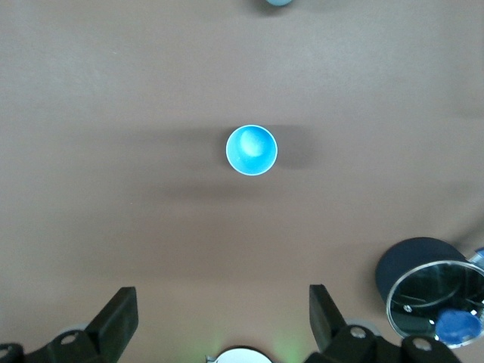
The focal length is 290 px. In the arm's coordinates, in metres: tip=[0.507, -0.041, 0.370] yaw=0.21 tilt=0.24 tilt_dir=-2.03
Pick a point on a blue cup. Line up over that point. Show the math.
Blue cup: pixel (251, 150)
Spot straight below the gripper: (264, 161)
Error right in the image ≈ -0.024 m
Error up in the image ≈ 0.010 m
Image right, in the arm's axes = (cos(yaw), sin(yaw)) = (cos(0.21), sin(0.21)) = (0.978, 0.208)
Image up, in the arm's axes = (-sin(yaw), cos(yaw)) = (-0.208, 0.978)
Move = error right · image right + error up · image up = -0.024 · (0.978, 0.208) + 0.010 · (-0.208, 0.978) = (-0.026, 0.005) m
Goal = tip + move = (0.507, -0.041) + (-0.026, 0.005) = (0.481, -0.036) m
Distance to move = √((-0.026)² + 0.005²) = 0.026 m
Already lined up (within 0.02 m)? 0.026 ≥ 0.02, so no
